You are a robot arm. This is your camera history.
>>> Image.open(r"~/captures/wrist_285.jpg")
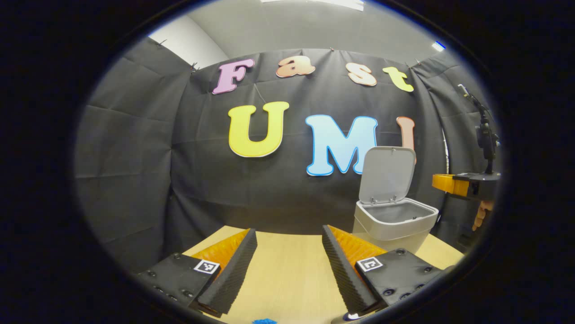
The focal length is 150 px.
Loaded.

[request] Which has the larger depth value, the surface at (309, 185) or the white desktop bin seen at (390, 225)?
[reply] the surface at (309, 185)
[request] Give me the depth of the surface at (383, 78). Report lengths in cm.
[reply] 59.1 centimetres
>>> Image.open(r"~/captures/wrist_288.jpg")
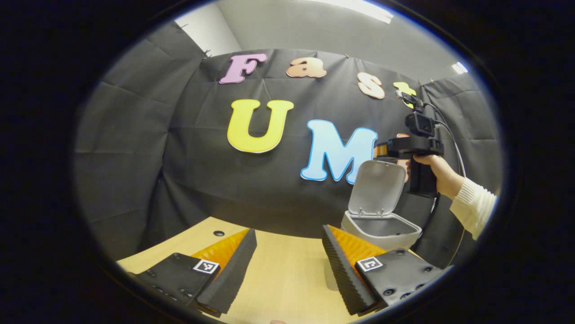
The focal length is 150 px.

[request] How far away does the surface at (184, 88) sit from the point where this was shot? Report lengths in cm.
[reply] 70.5 centimetres
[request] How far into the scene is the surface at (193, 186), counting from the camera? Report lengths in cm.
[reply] 67.9 centimetres
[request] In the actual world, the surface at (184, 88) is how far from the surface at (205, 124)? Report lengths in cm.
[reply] 46.6 centimetres
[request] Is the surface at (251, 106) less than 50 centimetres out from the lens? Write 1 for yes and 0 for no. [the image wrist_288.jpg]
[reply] 0
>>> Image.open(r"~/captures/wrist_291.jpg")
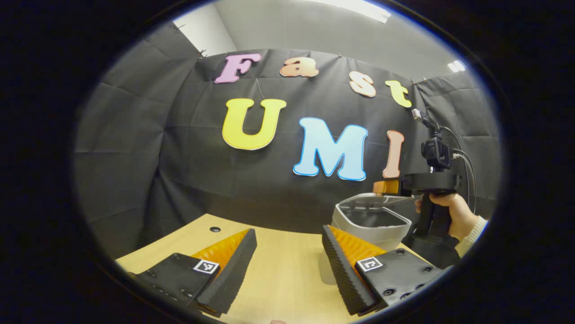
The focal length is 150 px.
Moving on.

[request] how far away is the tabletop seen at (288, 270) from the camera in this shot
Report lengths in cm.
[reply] 37.3 centimetres
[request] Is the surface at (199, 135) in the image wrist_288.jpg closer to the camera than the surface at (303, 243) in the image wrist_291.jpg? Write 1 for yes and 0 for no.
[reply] 0
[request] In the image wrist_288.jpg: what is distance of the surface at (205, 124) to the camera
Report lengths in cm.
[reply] 68.3 centimetres
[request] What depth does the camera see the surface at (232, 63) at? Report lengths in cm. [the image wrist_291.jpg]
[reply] 69.1 centimetres
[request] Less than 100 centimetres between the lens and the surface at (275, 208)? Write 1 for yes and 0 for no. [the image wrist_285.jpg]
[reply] 1
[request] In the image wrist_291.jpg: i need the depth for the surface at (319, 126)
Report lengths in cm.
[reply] 67.2 centimetres
